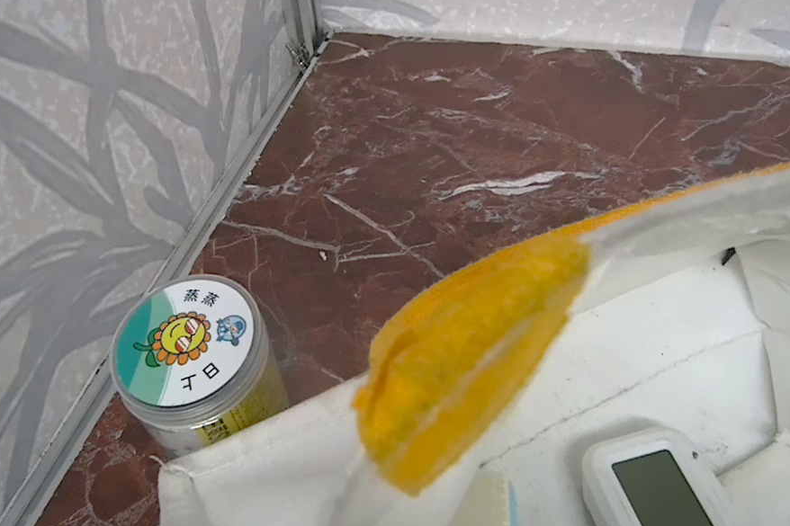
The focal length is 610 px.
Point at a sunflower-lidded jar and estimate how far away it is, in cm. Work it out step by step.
Pixel: (194, 365)
Edges: (121, 396), (265, 329)
Apparent size = sqrt((265 - 121)^2 + (396 - 329)^2) = 159 px
Real size ≈ 7.9 cm
Distance = focal length * real size / apparent size = 610 * 7.9 / 159 = 30.3 cm
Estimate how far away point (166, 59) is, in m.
0.50
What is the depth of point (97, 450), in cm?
38.1
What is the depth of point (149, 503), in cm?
35.6
